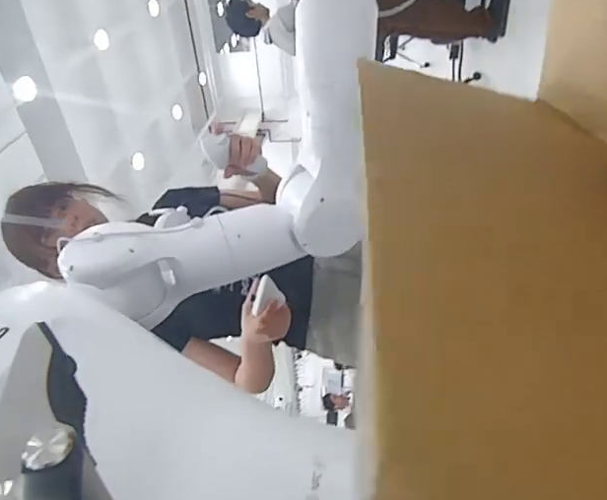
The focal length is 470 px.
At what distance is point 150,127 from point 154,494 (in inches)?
240.70

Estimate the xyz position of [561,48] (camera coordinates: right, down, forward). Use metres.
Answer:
(0.129, -0.102, 0.245)

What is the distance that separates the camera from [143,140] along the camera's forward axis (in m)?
5.843

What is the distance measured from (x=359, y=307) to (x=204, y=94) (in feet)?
20.850

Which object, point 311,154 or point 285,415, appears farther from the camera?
point 311,154

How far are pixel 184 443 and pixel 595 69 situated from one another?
0.357 m

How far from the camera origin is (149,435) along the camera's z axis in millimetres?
355

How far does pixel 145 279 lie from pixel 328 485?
32.8cm

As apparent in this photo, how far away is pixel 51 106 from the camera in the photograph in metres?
4.651

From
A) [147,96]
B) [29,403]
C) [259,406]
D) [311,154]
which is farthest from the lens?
[147,96]

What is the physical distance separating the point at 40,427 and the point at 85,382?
1.041 ft

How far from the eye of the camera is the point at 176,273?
0.573 meters

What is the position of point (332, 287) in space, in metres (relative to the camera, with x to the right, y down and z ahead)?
(0.045, 0.073, 0.876)

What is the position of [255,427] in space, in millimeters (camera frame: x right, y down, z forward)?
(-45, 154, 394)

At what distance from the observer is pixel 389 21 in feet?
9.347

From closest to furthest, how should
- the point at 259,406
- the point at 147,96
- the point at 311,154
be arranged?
1. the point at 259,406
2. the point at 311,154
3. the point at 147,96

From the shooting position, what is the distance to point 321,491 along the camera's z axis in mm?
354

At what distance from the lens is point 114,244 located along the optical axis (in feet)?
1.786

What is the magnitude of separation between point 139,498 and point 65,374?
27.6cm

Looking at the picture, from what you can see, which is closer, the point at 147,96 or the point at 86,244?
the point at 86,244

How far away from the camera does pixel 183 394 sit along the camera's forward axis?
0.395m

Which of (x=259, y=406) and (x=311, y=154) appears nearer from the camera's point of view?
(x=259, y=406)

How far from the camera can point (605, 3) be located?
0.199m
